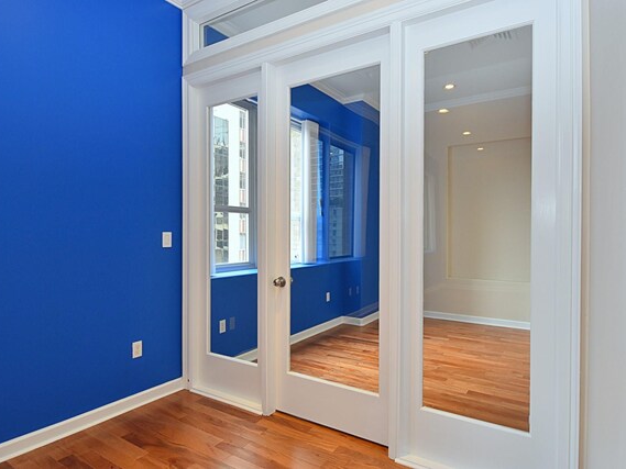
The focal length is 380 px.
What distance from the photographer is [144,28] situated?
2.69m

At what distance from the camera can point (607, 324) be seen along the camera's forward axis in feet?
3.57

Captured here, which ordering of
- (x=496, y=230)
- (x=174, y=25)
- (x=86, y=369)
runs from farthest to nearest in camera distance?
(x=174, y=25) > (x=86, y=369) > (x=496, y=230)

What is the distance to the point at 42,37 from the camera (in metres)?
2.20

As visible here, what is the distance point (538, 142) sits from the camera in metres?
1.69

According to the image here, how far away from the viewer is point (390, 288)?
6.76 ft

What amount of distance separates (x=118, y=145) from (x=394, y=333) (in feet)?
6.97

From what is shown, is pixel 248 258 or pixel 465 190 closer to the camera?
pixel 465 190

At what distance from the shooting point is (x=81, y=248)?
2.37m

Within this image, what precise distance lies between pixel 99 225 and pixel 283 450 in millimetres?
1774

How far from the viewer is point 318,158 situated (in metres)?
2.49

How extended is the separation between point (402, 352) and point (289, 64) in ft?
6.26

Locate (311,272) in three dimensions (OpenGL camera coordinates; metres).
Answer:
(-0.01, -0.26, -2.56)

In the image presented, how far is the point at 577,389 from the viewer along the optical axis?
5.15 ft

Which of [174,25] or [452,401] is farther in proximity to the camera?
[174,25]

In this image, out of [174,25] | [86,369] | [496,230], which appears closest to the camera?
[496,230]

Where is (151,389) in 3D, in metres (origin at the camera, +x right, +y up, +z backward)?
(-1.17, -1.12, -2.75)

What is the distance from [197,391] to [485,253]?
229 cm

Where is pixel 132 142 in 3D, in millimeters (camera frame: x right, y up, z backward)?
(-1234, 633, -2614)

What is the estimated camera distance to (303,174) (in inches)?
98.8

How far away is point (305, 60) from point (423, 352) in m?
1.89

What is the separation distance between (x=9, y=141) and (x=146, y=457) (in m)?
1.86
